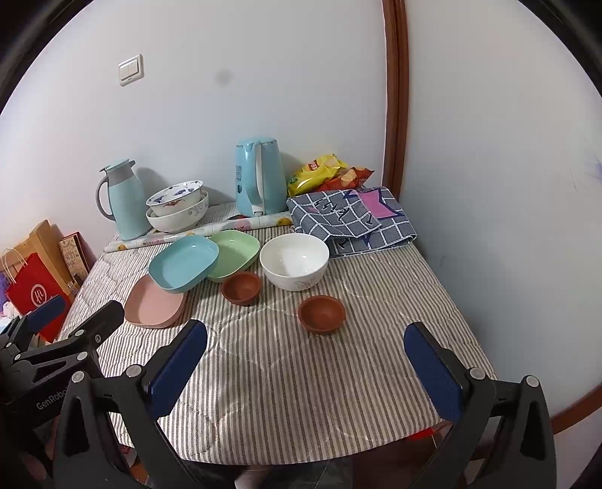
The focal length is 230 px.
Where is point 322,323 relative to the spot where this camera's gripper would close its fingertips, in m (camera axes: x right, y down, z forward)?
(0.024, 0.070, 0.225)

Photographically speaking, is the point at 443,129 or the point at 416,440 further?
the point at 443,129

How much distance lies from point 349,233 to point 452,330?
29.3 cm

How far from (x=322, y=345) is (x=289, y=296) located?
11.3cm

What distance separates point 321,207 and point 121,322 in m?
0.476

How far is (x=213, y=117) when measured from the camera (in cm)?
54.7

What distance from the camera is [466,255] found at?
1.494 ft

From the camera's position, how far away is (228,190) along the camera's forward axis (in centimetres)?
69.6

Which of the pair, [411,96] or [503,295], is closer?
[503,295]

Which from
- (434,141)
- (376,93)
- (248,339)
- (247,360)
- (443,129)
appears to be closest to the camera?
(247,360)

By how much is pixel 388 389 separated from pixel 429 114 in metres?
0.638

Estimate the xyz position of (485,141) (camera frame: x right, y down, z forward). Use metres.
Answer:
(0.361, -0.232, 0.317)

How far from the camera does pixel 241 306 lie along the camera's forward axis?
0.392 metres

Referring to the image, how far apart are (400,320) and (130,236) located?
2.449 ft

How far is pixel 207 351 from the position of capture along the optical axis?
0.317m

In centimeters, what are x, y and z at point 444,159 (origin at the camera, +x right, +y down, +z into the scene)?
(34.7, -24.3, 46.7)

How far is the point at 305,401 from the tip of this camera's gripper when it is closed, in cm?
20.6

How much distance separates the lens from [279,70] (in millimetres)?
497

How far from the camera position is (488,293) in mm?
383

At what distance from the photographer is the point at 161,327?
0.334 meters

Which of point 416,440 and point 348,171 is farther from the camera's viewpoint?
point 348,171

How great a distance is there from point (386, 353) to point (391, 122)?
66.3 cm

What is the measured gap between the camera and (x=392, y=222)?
0.511 m

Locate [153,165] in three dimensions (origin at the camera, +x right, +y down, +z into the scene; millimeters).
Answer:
(-491, -291, 582)

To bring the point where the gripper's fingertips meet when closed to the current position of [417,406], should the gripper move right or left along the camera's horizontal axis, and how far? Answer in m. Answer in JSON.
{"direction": "right", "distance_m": 0.152}

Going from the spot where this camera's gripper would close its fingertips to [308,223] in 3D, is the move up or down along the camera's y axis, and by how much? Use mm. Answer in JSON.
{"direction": "up", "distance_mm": 105}

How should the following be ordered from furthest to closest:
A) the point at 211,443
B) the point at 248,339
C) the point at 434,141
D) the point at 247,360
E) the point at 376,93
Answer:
the point at 376,93
the point at 434,141
the point at 248,339
the point at 247,360
the point at 211,443
